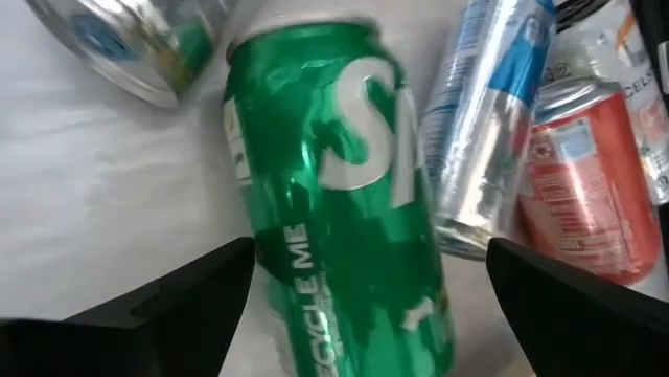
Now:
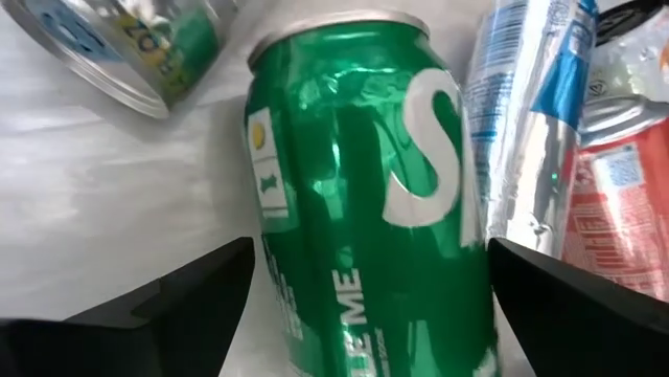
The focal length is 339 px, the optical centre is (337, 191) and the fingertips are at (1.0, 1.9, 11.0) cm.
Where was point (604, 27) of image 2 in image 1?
[566, 14]
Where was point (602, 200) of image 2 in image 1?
[561, 170]
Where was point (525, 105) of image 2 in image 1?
[483, 84]
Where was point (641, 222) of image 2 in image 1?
[595, 188]
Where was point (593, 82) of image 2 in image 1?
[558, 64]
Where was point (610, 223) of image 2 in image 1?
[570, 191]
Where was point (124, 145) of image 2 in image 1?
[140, 132]
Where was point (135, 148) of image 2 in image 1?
[149, 135]
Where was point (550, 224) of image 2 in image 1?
[501, 187]
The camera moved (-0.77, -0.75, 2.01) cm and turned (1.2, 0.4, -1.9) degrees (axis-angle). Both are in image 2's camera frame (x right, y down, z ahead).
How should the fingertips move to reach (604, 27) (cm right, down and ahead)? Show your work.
Same point in image 1: (566, 14)
Lens distortion: small
Corrected for the turn = (566, 14) rotated by (-1.2, -0.4, 1.9) degrees = (566, 31)
Disparity in x = 566 - 604 = -38 px
Pixels from centre = 566 - 337 = 229 px
Depth = (focal length × move right - pixels from centre × move ahead) / disparity = (339 × (-0.77) - 229 × 2.01) / (-38) = (-261.03 - 460.29) / (-38) = -721.32 / (-38) = 19.0 cm
Right of the camera ≈ 15.2 cm
Down from the camera ≈ -9.3 cm
From the fingertips = (right, down, depth) - fingertips = (15.2, -9.3, 19.0) - (1.0, 1.9, 11.0) = (14.2, -11.2, 8.0) cm
Between the fingers? no
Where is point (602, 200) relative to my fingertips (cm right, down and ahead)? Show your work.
Same point in image 1: (561, 170)
Lens distortion: small
Corrected for the turn = (561, 170) rotated by (-1.2, -0.4, 1.9) degrees = (558, 185)
Disparity in x = 558 - 602 = -44 px
Pixels from centre = 558 - 337 = 221 px
Depth = (focal length × move right - pixels from centre × move ahead) / disparity = (339 × (-0.77) - 221 × 2.01) / (-44) = (-261.03 - 444.21) / (-44) = -705.24 / (-44) = 16.0 cm
Right of the camera ≈ 12.7 cm
Down from the camera ≈ 0.4 cm
From the fingertips = (right, down, depth) - fingertips = (12.7, 0.4, 16.0) - (1.0, 1.9, 11.0) = (11.7, -1.5, 5.0) cm
Between the fingers? no
